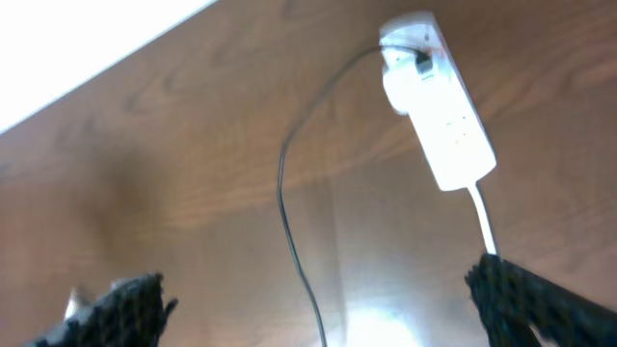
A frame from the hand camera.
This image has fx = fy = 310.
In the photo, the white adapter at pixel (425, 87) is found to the right of the gripper.
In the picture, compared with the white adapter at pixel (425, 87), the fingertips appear lower.
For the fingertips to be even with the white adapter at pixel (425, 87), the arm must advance 10.7 in.
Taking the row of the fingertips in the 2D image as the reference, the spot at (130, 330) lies below it.
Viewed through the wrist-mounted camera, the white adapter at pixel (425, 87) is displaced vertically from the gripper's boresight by 0.6 in up.
